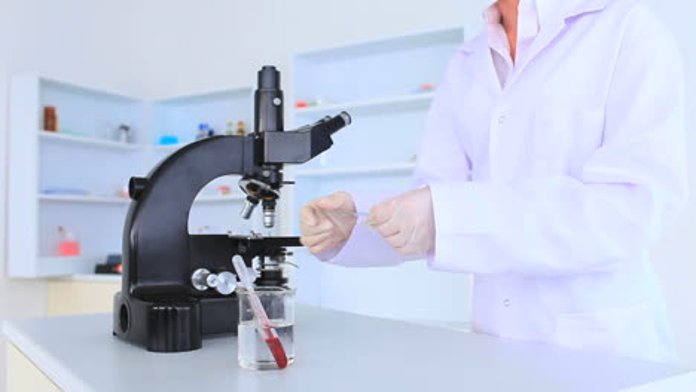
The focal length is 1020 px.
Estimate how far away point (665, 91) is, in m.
1.342
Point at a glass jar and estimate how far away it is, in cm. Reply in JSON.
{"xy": [278, 321], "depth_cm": 120.4}
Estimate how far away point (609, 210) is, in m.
1.271
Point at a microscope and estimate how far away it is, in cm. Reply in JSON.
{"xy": [203, 263], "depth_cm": 142.8}
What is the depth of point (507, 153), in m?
1.499
